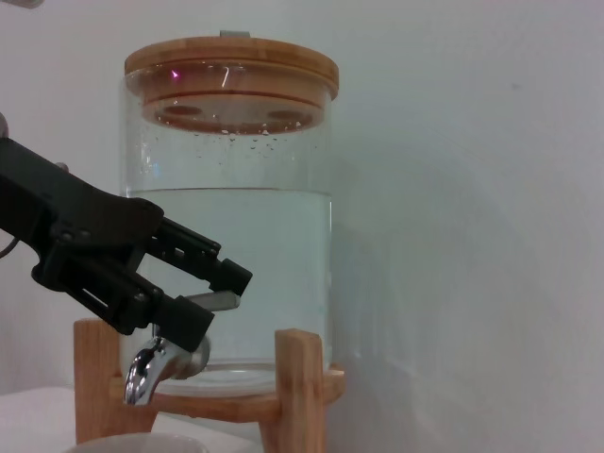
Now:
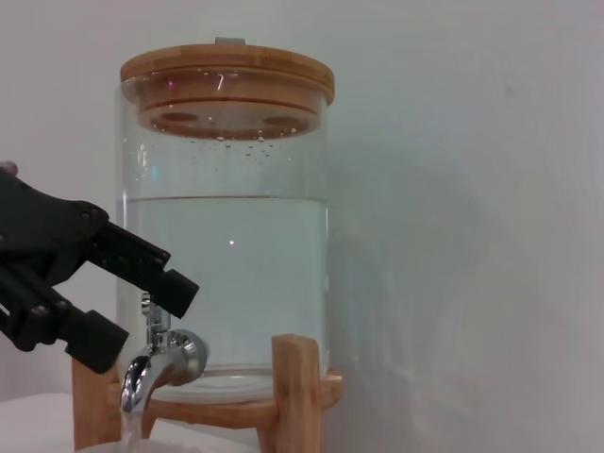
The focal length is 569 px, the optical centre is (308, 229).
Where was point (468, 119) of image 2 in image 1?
[473, 114]
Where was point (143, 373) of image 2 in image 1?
[148, 366]
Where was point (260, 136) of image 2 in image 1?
[265, 129]
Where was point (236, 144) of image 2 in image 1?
[240, 138]
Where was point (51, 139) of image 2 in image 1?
[52, 132]
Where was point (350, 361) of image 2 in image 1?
[352, 357]
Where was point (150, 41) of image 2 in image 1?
[153, 34]
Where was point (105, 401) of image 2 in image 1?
[107, 395]
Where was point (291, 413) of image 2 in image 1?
[294, 408]
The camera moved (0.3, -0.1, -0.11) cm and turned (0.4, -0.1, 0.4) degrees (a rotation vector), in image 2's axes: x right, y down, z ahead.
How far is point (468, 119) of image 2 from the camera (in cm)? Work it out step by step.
Same point in image 1: (473, 114)
Lens distortion: small
Without the rotation = (473, 114) rotated by (-0.4, 0.1, -0.4) degrees = (473, 117)
Shift in x = 473 - 468 = 5 px, too small to triangulate
Depth ≈ 44.4 cm
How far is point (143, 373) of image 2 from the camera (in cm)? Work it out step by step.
Same point in image 1: (148, 366)
Lens distortion: small
Without the rotation = (148, 366) rotated by (-0.4, 0.1, -0.4) degrees = (150, 371)
Shift in x = 150 - 143 = 7 px, too small to triangulate
Depth ≈ 31.5 cm
